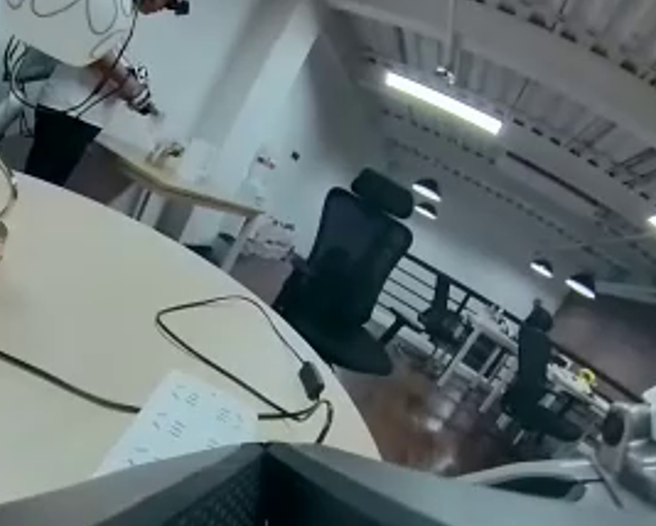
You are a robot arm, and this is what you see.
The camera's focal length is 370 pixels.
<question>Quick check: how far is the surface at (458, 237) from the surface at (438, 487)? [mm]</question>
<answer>5301 millimetres</answer>
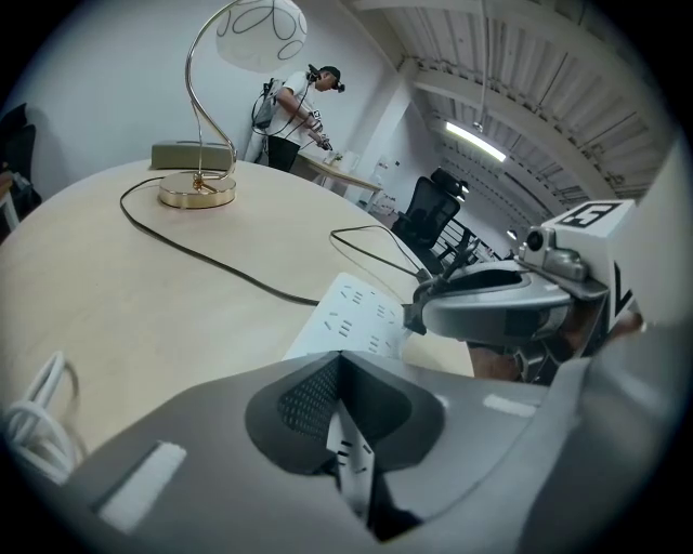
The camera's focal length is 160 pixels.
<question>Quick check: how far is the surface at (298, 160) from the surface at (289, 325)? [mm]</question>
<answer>1847 millimetres</answer>
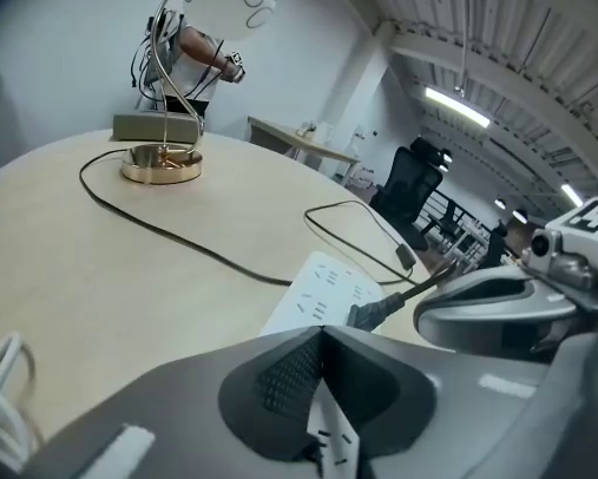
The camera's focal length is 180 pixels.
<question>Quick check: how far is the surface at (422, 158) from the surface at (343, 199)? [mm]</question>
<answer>1296 millimetres</answer>
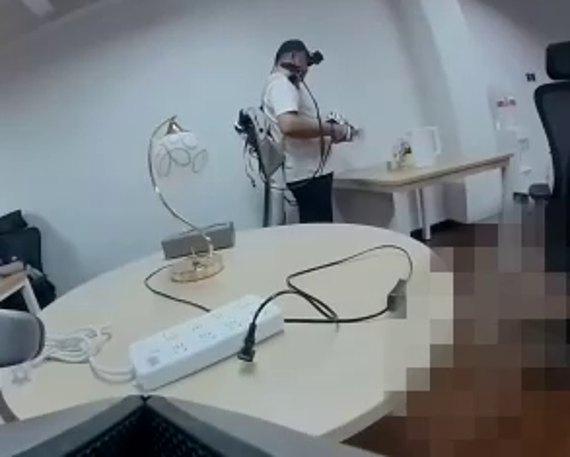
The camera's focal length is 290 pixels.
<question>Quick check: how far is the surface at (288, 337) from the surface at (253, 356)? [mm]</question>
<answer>59 millimetres</answer>
